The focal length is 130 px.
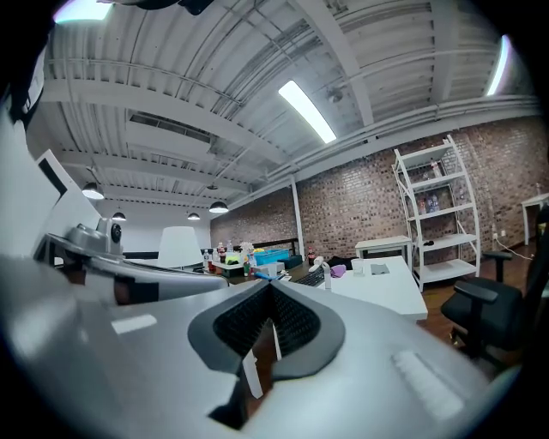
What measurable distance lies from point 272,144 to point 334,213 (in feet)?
6.276

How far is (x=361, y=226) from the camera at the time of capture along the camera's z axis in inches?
82.21

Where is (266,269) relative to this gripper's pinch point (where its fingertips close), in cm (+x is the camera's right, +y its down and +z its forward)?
(-3.9, 34.0, 80.2)

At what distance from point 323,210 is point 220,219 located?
4596mm

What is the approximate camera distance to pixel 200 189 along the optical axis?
4188 mm

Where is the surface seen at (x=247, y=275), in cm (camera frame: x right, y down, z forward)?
(-19.8, 46.8, 95.6)

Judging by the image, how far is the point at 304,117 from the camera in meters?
1.298

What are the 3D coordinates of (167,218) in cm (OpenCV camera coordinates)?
(-411.6, 7.1, 425.9)

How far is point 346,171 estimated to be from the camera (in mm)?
2323

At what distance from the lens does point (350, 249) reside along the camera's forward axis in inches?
85.75

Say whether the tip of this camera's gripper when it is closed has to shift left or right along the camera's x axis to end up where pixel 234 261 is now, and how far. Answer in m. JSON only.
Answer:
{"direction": "left", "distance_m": 0.301}

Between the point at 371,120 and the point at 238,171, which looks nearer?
the point at 371,120

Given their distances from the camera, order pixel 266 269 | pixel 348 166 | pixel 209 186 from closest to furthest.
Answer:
1. pixel 266 269
2. pixel 348 166
3. pixel 209 186

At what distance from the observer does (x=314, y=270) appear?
0.885 metres

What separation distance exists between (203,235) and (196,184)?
229.2cm

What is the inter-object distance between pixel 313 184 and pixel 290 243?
1.466 meters

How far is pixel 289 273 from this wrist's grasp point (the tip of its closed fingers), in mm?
916

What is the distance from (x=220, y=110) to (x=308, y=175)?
7.214ft

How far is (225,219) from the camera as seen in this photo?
531.9cm

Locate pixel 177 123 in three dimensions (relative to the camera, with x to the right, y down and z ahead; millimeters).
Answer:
(-1466, -1425, 1457)

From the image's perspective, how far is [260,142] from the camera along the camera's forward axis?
7.427 feet

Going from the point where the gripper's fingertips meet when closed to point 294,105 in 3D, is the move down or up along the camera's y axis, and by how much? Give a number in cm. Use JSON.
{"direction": "up", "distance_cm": 126.2}

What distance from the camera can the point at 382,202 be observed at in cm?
187.3

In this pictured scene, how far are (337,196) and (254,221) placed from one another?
2.554 m

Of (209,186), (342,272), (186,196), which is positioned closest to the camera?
(342,272)

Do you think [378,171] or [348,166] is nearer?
[378,171]

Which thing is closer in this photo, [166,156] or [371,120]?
[371,120]
